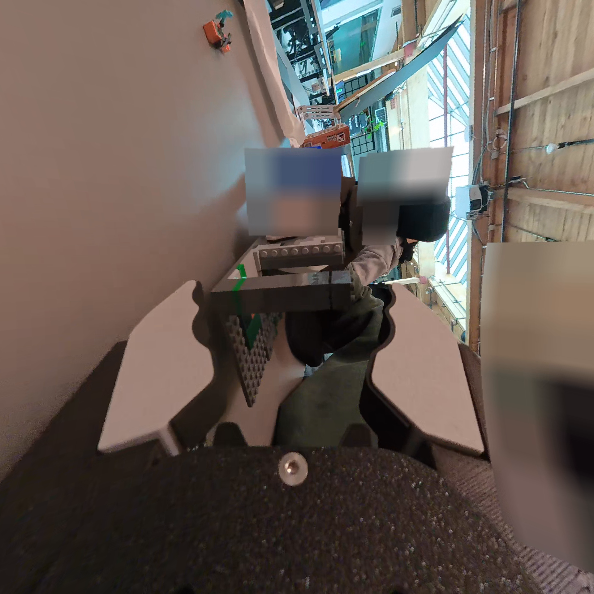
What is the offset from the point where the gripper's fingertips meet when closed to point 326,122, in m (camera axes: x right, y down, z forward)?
(0.251, -1.487, 1.987)

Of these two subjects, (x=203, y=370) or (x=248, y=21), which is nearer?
(x=203, y=370)

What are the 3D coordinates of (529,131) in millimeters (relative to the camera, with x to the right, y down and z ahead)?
(3357, -2387, 3598)

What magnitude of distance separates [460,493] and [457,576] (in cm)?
1.5

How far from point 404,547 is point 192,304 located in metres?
0.09

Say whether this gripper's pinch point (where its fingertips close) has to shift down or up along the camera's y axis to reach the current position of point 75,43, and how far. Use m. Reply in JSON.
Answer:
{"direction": "up", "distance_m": 0.124}

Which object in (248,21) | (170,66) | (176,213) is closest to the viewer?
(176,213)

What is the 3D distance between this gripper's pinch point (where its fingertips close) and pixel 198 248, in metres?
0.10

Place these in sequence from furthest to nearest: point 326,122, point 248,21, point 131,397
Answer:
point 326,122 > point 248,21 > point 131,397

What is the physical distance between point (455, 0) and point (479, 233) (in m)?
4.09

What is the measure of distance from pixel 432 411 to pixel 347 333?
44.7 cm

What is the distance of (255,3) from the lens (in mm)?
375

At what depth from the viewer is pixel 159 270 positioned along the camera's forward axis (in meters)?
0.16

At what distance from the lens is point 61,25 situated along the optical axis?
12.6cm

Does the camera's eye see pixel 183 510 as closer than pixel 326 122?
Yes

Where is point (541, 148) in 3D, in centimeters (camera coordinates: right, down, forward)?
(338.4, -205.3, 344.8)

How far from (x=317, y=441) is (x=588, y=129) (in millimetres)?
4565

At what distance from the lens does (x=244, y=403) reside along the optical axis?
233 mm

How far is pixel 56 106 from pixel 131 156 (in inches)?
1.50

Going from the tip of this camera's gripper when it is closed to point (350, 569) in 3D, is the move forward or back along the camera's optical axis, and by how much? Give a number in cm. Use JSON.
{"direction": "back", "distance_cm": 10.6}

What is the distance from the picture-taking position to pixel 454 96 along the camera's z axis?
195.13 inches

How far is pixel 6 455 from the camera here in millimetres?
85

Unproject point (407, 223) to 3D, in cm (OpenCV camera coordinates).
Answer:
(11.2, -7.5, 25.3)

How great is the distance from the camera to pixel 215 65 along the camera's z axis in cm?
28.5

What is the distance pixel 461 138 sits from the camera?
4.99 meters

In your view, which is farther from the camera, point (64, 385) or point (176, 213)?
point (176, 213)

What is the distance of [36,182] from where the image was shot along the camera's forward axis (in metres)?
0.11
